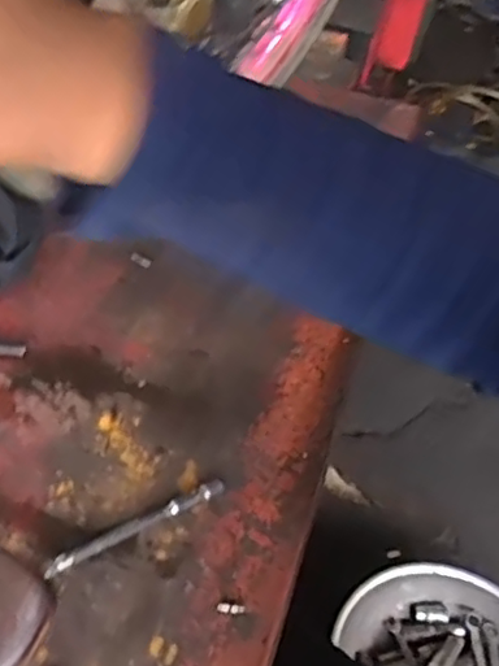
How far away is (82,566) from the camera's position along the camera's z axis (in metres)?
0.523

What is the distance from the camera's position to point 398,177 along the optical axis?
28.7 cm

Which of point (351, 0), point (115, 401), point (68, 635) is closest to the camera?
point (68, 635)

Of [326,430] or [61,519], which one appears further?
[326,430]

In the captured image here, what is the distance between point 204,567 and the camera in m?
0.534

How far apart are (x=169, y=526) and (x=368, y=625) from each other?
500 millimetres

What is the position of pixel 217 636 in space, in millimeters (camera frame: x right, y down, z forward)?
(-23, 209, 500)

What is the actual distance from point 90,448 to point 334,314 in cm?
33.3

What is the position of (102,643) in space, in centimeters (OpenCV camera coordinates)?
(-10.0, 21.1, 48.8)

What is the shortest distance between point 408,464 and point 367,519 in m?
0.123

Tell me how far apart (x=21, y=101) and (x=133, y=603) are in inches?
15.90

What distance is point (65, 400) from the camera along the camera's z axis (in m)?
0.621

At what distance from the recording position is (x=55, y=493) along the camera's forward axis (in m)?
0.561

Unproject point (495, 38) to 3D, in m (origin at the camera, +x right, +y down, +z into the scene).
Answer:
(0.754, -0.911, 2.378)

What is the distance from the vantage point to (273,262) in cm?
29.6

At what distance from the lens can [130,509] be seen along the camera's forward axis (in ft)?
1.819

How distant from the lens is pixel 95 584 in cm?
51.5

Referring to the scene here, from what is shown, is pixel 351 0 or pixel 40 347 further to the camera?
pixel 351 0

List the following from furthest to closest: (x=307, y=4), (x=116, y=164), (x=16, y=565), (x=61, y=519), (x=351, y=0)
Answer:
1. (x=351, y=0)
2. (x=307, y=4)
3. (x=61, y=519)
4. (x=116, y=164)
5. (x=16, y=565)

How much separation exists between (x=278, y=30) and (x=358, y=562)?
77.4 cm

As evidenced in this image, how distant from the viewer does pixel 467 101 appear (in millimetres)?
2025

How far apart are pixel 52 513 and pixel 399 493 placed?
2.151 feet

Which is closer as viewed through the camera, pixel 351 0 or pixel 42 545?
pixel 42 545
